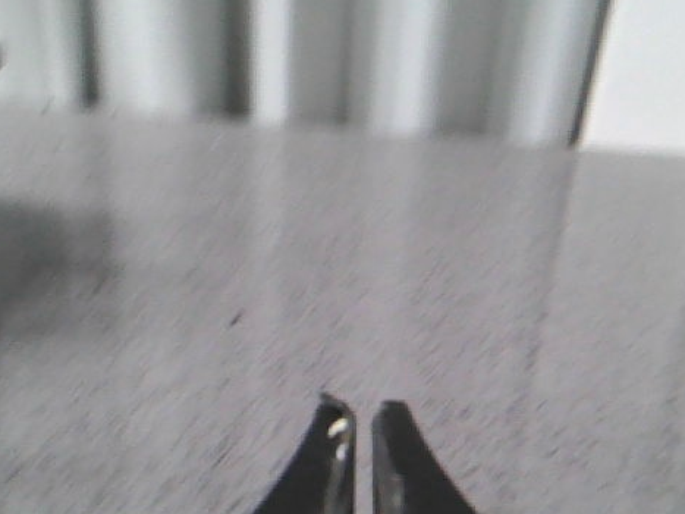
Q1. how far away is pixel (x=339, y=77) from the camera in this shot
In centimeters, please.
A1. 65.0 cm.

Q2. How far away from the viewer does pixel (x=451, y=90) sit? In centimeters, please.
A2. 65.7 cm.

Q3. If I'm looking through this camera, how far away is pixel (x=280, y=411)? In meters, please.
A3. 0.294 m.

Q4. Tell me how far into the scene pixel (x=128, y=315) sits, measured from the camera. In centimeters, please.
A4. 36.1 cm.

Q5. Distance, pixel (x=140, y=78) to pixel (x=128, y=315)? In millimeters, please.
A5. 348 mm.

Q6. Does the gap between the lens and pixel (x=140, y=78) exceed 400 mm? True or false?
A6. True.

